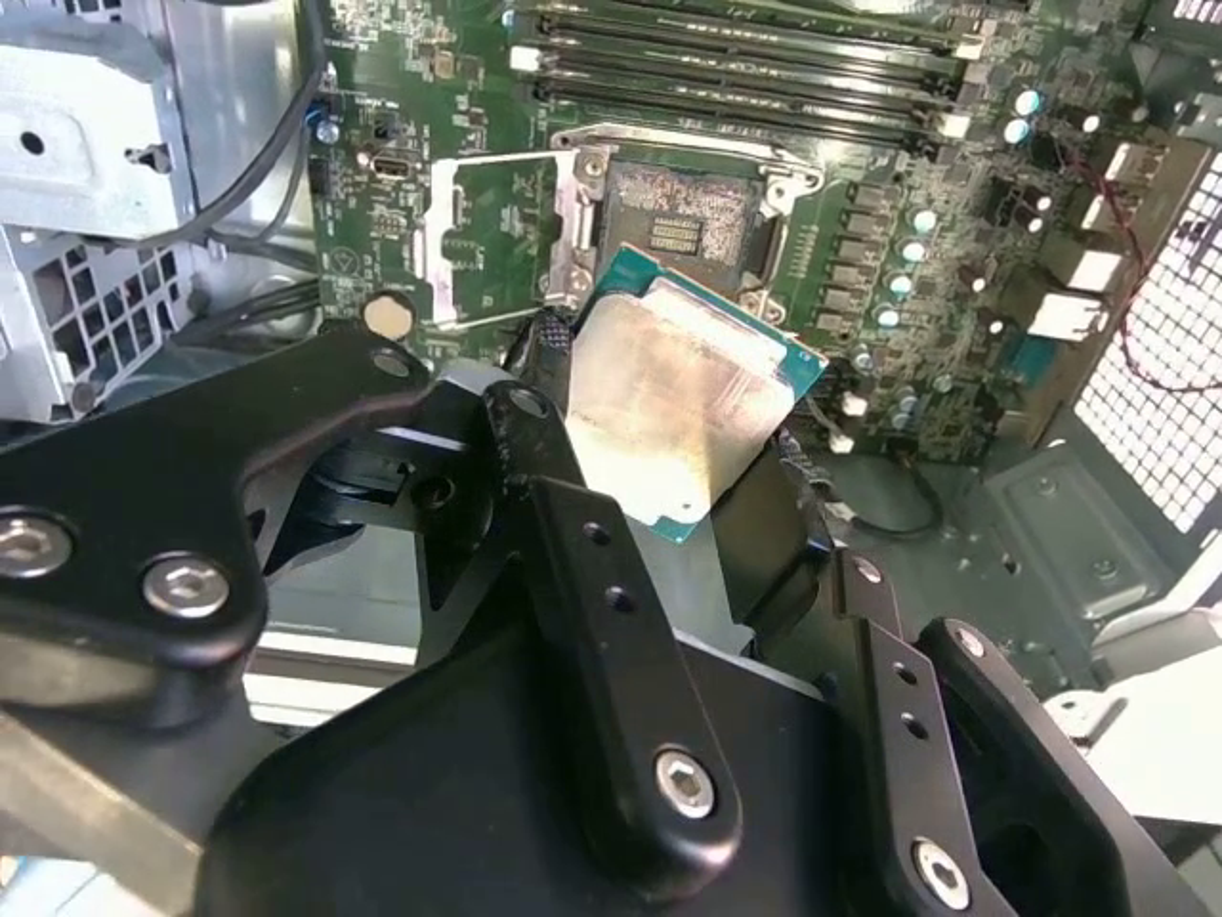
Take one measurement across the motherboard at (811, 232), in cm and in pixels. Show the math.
Real size ≈ 30.1 cm
Edge pixels: (317, 232), (1106, 232)
Size in the image = 1106 − 317 = 789 px
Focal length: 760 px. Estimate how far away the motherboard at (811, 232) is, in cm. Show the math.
Distance from the camera = focal length × real size / size in the image = 760 × 30.1 / 789 = 29.0 cm
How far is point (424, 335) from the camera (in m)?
0.328
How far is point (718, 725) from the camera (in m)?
0.078
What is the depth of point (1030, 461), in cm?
29.8
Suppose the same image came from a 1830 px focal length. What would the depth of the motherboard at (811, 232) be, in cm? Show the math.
Distance from the camera = focal length × real size / size in the image = 1830 × 30.1 / 789 = 69.8 cm
